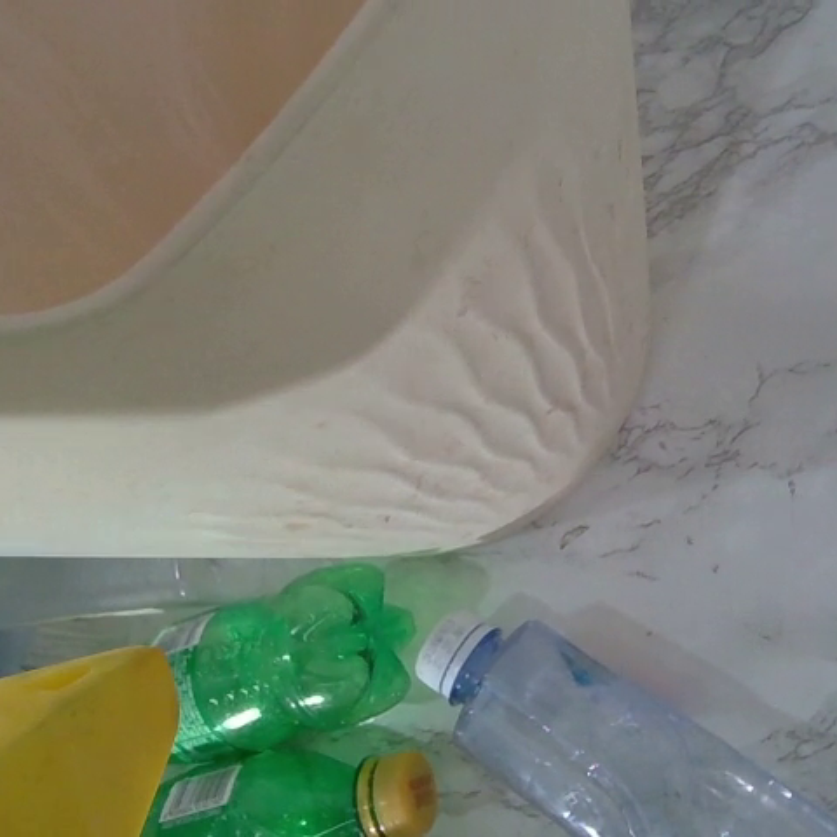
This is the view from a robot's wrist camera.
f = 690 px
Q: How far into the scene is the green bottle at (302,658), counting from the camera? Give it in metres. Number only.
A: 0.253
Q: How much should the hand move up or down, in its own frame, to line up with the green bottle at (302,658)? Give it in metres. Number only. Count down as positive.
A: 0.112
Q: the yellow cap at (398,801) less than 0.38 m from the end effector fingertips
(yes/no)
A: yes
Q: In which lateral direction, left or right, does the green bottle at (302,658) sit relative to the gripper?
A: left
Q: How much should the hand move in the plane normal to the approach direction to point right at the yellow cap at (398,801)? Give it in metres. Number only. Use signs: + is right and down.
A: (-0.042, 0.156)
